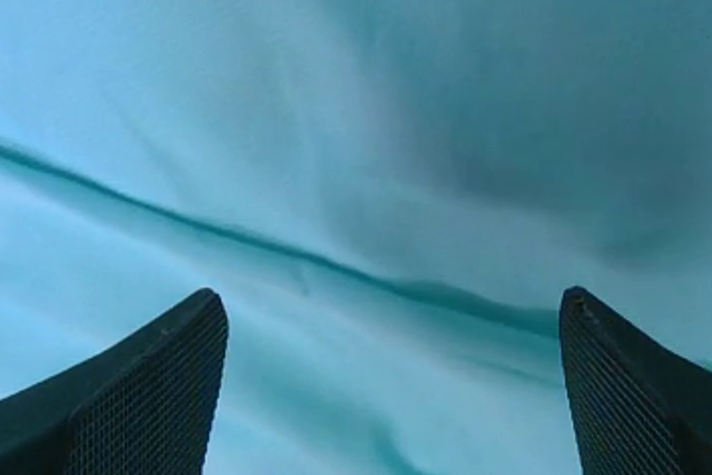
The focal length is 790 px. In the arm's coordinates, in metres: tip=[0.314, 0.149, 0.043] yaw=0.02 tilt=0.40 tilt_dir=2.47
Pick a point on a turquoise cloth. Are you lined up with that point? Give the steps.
Turquoise cloth: at (399, 27)
Where the gripper would land: (435, 212)
Error right in the picture ≈ -0.006 m
Error up in the picture ≈ 0.043 m
Picture right, in the arm's axes = (cos(yaw), sin(yaw)) = (cos(0.02), sin(0.02)) = (1.000, 0.020)
Picture up, in the arm's axes = (-sin(yaw), cos(yaw)) = (-0.020, 1.000)
Move = error right × picture right + error up × picture up = -0.006 × (1.000, 0.020) + 0.043 × (-0.020, 1.000) = (-0.007, 0.043) m
New position = tip + move = (0.314, 0.149) + (-0.007, 0.043) = (0.307, 0.192) m
Length of the move = √((-0.007)² + 0.043²) = 0.044 m
Lined up (within 0.02 m)? 0.044 ≥ 0.02, so no
